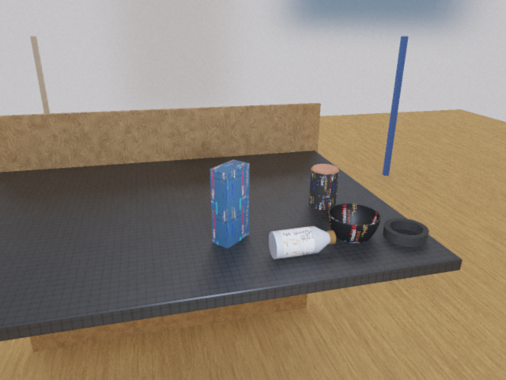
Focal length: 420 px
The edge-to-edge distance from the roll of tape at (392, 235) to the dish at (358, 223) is 18 mm.
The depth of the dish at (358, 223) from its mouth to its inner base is 48 mm.
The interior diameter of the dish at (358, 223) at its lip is 115 mm.
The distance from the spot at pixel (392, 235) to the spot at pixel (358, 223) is 97 mm.
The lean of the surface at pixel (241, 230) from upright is 0°.
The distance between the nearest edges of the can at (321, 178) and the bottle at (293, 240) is 184 mm.
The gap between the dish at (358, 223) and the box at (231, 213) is 186 mm.
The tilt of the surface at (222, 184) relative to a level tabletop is 90°.
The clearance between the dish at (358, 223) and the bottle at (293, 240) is 26 mm.
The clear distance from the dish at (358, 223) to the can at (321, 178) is 74 mm.
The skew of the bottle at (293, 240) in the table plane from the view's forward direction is 74°.
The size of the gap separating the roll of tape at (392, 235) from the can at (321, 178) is 156 mm.
